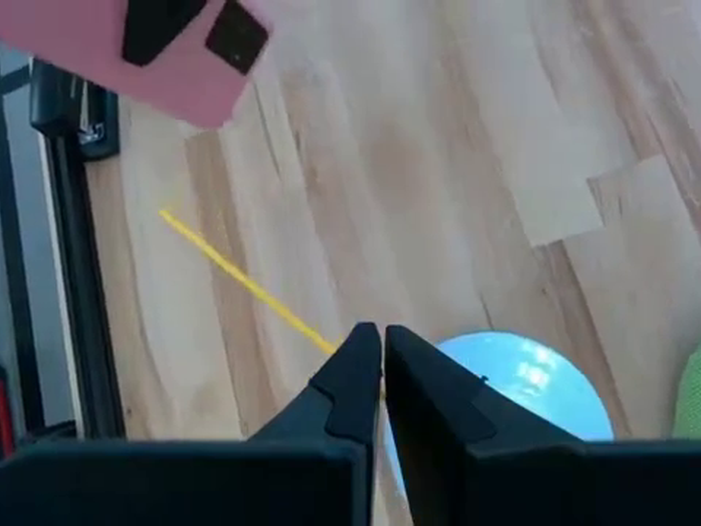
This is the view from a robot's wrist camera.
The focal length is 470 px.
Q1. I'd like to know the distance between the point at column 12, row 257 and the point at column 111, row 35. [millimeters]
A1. 1594

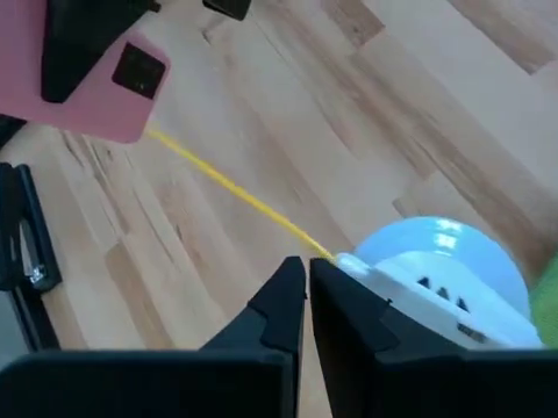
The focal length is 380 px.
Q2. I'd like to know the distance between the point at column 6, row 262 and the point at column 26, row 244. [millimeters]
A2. 38

